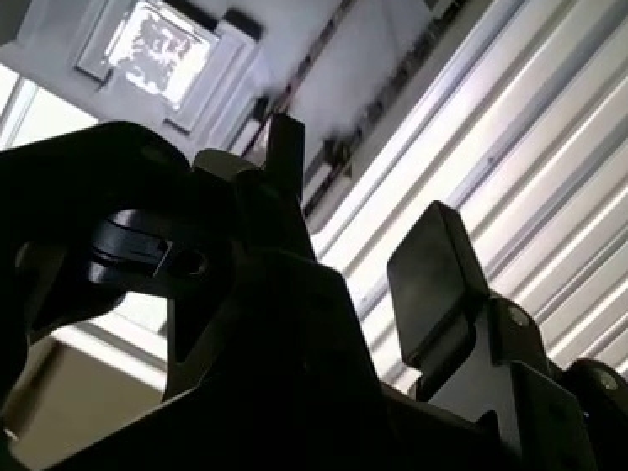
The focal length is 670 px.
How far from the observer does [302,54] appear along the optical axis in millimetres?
280

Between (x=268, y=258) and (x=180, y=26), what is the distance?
198mm

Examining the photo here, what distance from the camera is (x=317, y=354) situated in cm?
8.1

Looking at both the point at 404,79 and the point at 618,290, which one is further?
the point at 618,290

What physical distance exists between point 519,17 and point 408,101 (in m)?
0.06

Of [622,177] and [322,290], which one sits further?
[622,177]

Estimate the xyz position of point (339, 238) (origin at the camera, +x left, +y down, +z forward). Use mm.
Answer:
(-13, 1, 333)

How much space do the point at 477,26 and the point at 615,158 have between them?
0.305 feet

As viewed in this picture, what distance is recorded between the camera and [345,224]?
1.080 feet

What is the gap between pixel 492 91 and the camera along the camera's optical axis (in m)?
0.29

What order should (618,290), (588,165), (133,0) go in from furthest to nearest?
(618,290), (588,165), (133,0)

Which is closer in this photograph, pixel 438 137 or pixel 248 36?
pixel 248 36

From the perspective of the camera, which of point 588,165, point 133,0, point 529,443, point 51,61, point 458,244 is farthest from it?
point 588,165

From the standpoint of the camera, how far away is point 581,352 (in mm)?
361

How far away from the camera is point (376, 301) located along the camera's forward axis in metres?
0.35

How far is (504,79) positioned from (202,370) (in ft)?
0.77

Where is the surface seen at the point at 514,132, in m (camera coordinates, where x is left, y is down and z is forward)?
(-0.092, -0.047, 0.301)

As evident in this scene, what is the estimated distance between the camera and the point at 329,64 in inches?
11.08

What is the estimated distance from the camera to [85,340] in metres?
0.37

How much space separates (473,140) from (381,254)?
0.07 m

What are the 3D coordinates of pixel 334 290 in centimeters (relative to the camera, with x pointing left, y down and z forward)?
(-0.3, 0.8, 9.6)

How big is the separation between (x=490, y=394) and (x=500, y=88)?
219mm

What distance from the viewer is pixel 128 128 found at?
111 mm
